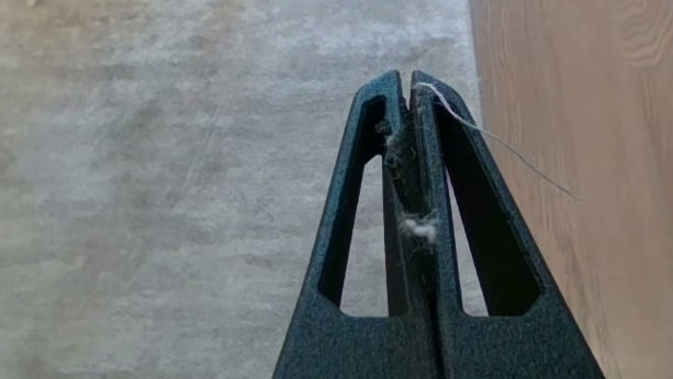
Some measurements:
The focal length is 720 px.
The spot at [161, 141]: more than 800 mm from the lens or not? yes
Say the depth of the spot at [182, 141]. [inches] The spot at [182, 141] sits about 46.3 in away.
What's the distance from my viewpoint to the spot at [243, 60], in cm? Maybe 126.5 cm.
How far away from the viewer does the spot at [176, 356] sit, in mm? It's about 985 mm away.
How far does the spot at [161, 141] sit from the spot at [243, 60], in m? It's about 0.214 m.
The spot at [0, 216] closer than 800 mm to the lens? no
